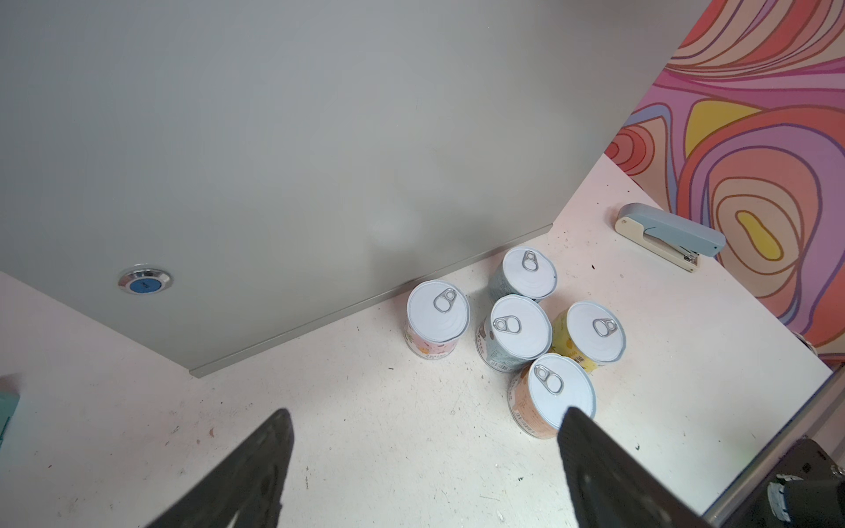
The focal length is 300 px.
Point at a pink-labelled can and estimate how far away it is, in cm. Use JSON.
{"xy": [438, 305], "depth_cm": 34.7}
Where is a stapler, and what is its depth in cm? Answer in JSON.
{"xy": [670, 235], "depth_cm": 49.5}
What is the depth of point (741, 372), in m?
0.425
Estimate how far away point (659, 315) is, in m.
0.456
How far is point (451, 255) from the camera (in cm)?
40.3
